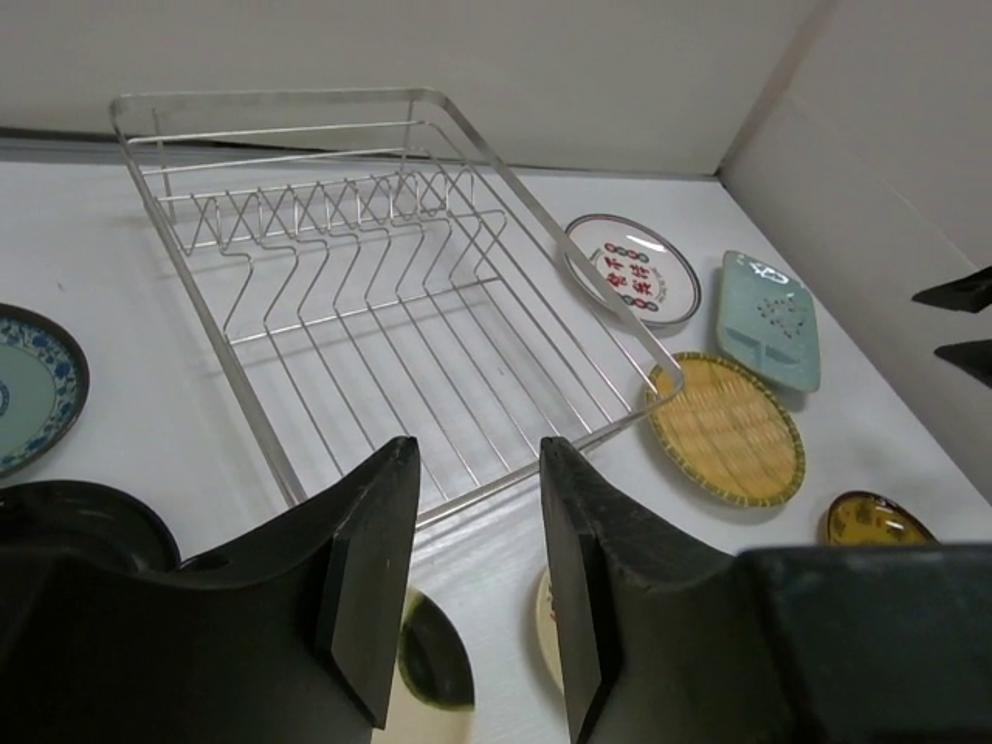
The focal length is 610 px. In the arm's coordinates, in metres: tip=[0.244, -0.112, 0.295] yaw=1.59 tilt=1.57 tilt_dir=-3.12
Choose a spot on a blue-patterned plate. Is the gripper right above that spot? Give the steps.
Blue-patterned plate: at (42, 363)
Going straight down, the gripper lands at: (339, 697)
Error right in the image ≈ -0.238 m
Error up in the image ≈ 0.193 m
Image right, in the arm's axes = (cos(yaw), sin(yaw)) = (cos(1.59), sin(1.59)) = (-0.019, 1.000)
Image up, in the arm's axes = (-sin(yaw), cos(yaw)) = (-1.000, -0.019)
Move = error right * image right + error up * image up = -0.238 * (-0.019, 1.000) + 0.193 * (-1.000, -0.019) = (-0.188, -0.242) m
Goal = tip + move = (0.244, -0.112) + (-0.188, -0.242) = (0.056, -0.354) m
Distance to move = sqrt((-0.188)^2 + (-0.242)^2) = 0.306 m
Lined up (within 0.02 m)? 0.306 >= 0.02, so no
